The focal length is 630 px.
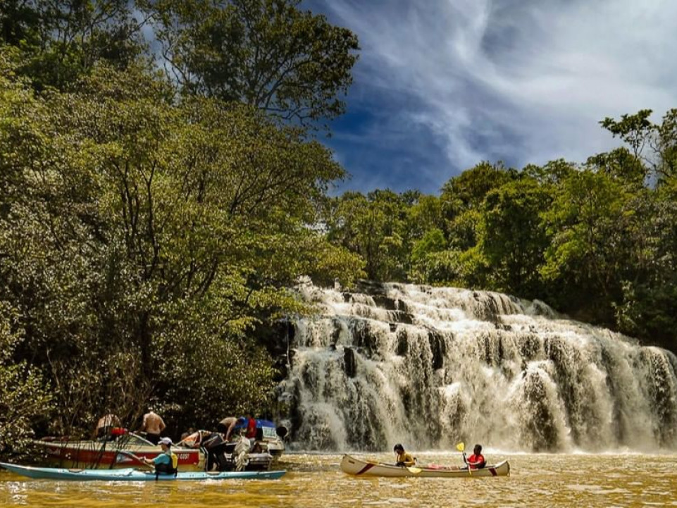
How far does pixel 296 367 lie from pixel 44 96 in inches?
764

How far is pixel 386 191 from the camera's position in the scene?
6768 centimetres

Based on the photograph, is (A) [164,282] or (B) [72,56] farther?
(B) [72,56]

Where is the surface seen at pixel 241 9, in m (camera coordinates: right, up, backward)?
(-6.12, 15.59, -40.34)

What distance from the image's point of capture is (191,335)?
15.8 m

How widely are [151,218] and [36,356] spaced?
4.54 m

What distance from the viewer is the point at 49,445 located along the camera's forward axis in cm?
1267

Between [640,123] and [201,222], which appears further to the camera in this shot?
[640,123]

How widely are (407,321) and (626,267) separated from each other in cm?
1458

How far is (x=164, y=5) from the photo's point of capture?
39364 millimetres

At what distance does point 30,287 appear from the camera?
15772mm

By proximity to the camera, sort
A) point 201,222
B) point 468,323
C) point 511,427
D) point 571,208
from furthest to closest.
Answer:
1. point 571,208
2. point 468,323
3. point 511,427
4. point 201,222

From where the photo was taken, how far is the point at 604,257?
35.2 m

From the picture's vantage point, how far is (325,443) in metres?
21.8

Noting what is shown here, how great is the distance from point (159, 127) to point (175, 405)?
7114 mm

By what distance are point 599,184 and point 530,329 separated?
459 inches

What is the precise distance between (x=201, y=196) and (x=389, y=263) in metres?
32.4

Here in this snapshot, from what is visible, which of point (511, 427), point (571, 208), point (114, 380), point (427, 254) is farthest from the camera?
point (427, 254)

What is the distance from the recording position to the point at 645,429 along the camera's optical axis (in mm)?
25422

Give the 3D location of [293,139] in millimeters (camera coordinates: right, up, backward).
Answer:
(-1446, 3692, -20372)

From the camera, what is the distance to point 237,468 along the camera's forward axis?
12760 millimetres

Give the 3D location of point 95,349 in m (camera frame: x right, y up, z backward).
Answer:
(-5.75, -2.27, -15.21)
